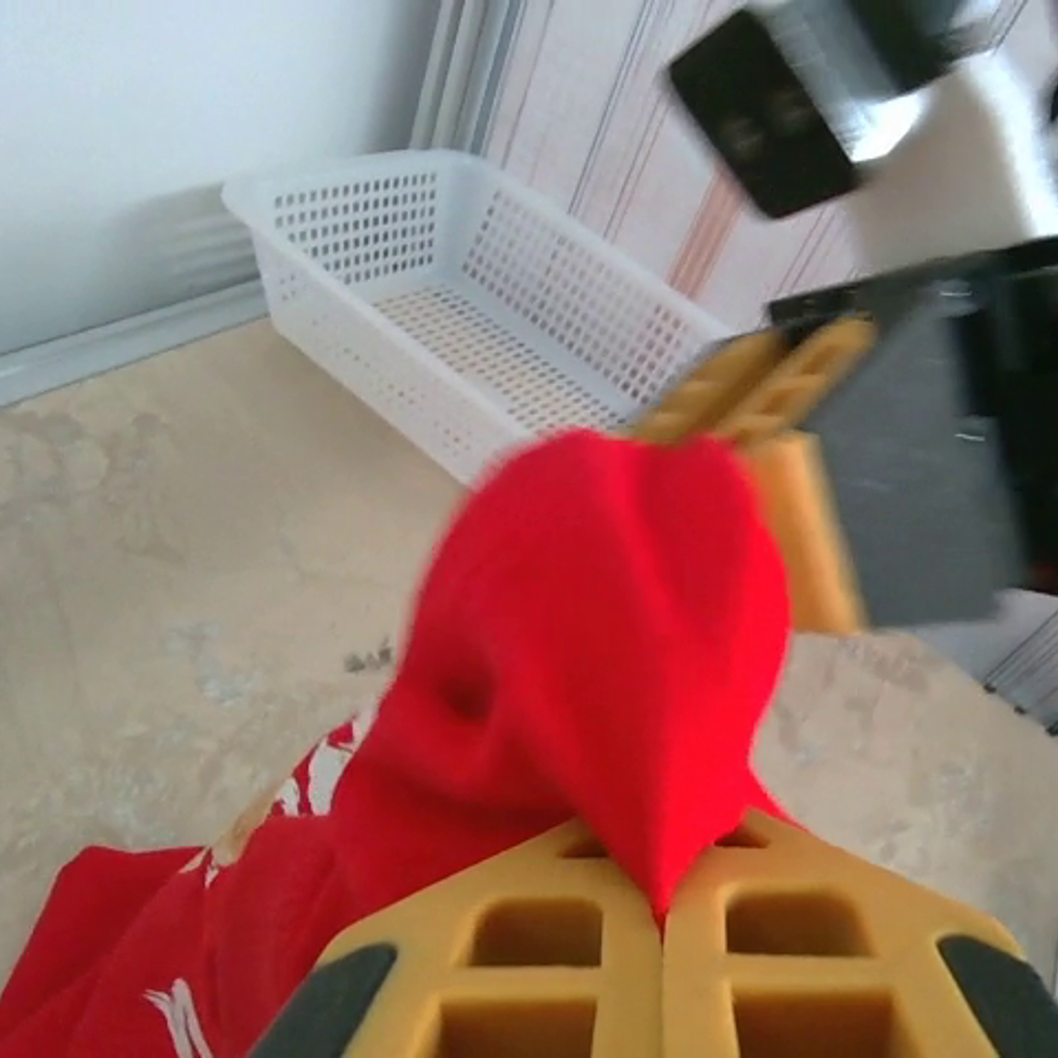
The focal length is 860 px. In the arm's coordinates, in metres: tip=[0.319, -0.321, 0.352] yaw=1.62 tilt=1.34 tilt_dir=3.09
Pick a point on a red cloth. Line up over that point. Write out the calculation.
Red cloth: at (596, 651)
Spot straight below the gripper: (659, 836)
Gap right in the picture ≈ -0.014 m
Gap up in the picture ≈ 0.010 m
Picture right, in the arm's axes = (cos(yaw), sin(yaw)) = (cos(1.62), sin(1.62)) = (-0.049, 0.999)
Picture up, in the arm's axes = (-sin(yaw), cos(yaw)) = (-0.999, -0.049)
Move = gap right · picture right + gap up · picture up = -0.014 · (-0.049, 0.999) + 0.010 · (-0.999, -0.049) = (-0.009, -0.014) m
New position = tip + move = (0.319, -0.321) + (-0.009, -0.014) = (0.310, -0.335) m
Distance to move = √((-0.009)² + (-0.014)²) = 0.017 m
Lined up already (within 0.02 m)? 0.017 < 0.02, so yes
